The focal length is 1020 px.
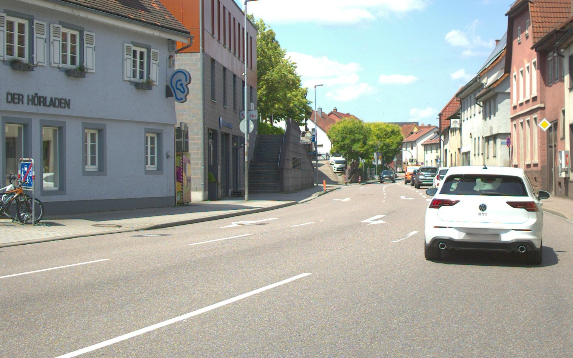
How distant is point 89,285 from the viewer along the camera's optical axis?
12.5m

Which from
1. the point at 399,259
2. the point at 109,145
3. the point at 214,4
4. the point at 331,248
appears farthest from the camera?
the point at 214,4

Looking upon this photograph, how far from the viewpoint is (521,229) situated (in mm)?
14379

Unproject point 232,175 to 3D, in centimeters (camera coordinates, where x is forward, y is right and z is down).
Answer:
(4856, -248, 0)

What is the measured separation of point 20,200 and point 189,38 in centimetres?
1122

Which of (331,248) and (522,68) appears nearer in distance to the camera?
(331,248)

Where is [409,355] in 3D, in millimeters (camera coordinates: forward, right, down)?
(8295, 1014, 1455)

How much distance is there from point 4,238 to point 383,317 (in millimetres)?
12816

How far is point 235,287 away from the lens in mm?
12342

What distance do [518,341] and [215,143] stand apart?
33.2 metres

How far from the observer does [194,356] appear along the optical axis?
8019 mm

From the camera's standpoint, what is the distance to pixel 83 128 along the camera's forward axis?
95.2 feet

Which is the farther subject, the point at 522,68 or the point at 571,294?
the point at 522,68

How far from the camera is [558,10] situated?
160 feet

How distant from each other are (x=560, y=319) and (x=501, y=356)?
2.11 m

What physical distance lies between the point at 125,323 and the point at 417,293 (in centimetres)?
375

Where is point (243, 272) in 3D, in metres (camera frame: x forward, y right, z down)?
(14.12, -0.56, 1.33)

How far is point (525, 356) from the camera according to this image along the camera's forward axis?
27.3ft

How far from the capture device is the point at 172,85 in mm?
33536

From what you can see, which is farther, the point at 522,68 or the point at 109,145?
the point at 522,68

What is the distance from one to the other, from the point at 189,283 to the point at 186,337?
3787mm

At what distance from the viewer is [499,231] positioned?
47.2ft

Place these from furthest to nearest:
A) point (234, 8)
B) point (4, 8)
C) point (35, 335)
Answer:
point (234, 8) → point (4, 8) → point (35, 335)
